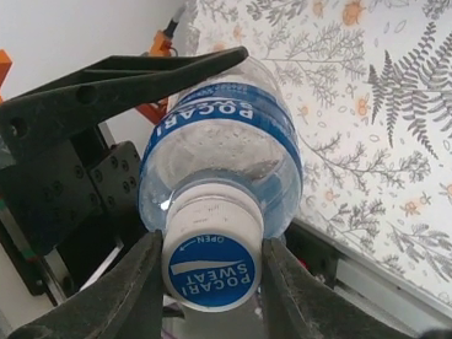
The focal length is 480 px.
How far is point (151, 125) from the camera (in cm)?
78.4
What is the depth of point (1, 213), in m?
0.188
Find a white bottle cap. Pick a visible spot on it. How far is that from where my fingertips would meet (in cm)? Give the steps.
Where the fingertips would meet: at (214, 244), depth ≈ 14.9 cm
White bottle cap: at (213, 238), depth ≈ 13.1 cm
Forward = object depth − fingertip depth = 13.1 − 14.9 = -1.8 cm
Right of the fingertips ≈ 0.0 cm
Down from the fingertips ≈ -0.4 cm
Total distance = √(forward² + right² + down²) = √((-1.8)² + 0.0² + (-0.4)²) = 1.8 cm
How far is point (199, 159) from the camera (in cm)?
16.5
